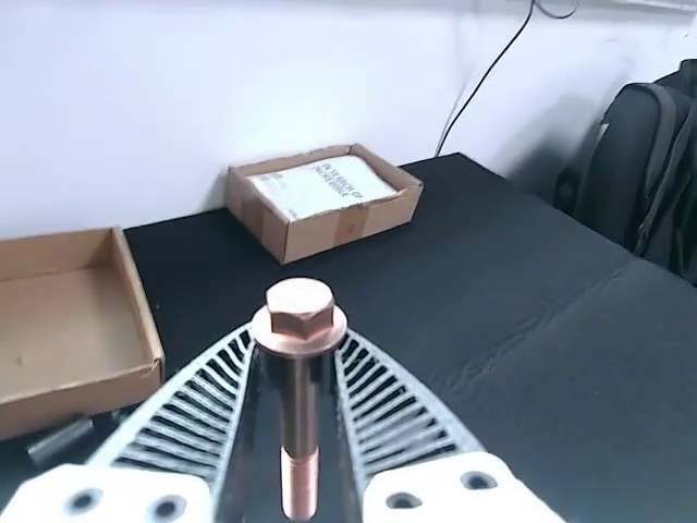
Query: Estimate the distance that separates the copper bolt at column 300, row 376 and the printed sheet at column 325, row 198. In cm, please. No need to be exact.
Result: 48 cm.
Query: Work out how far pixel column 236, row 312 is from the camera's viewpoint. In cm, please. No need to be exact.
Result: 45 cm.
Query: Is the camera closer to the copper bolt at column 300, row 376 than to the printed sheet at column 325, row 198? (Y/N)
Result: Y.
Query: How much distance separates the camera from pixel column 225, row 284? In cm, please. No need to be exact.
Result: 48 cm.
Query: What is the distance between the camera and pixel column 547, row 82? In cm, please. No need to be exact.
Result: 93 cm.
